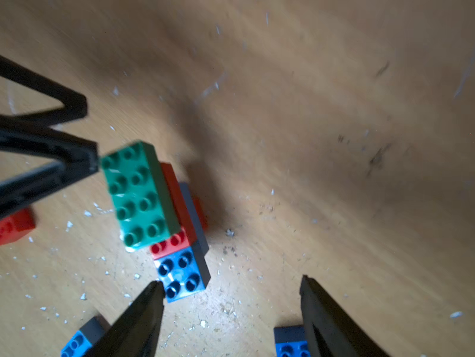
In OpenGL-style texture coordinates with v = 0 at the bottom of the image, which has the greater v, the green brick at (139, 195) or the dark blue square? the green brick
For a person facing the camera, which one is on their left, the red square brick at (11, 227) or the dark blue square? the dark blue square
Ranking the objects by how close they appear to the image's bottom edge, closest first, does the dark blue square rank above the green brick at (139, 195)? yes
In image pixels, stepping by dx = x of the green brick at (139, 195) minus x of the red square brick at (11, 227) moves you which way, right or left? right
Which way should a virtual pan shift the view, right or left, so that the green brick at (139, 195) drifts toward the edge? right
